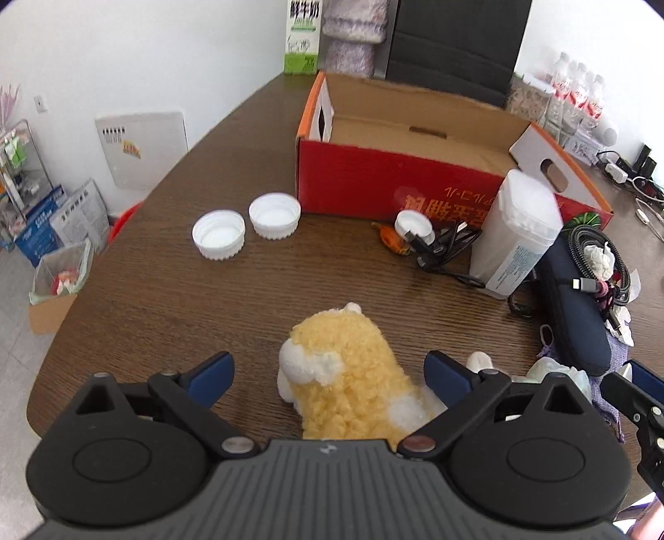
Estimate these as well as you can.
Along the viewing axis, the point at column 437, row 72 lies beyond the table @ column 165, row 299 by 12 in.
The point at column 156, row 409 is at a depth of 3 in.
For the point at column 421, row 83 versus the point at column 217, row 413, the deeper object is the point at column 421, row 83.
By my estimate, the point at column 92, row 117 is 31 in from the camera.
The point at column 494, row 195 has a depth from the camera of 9 in.
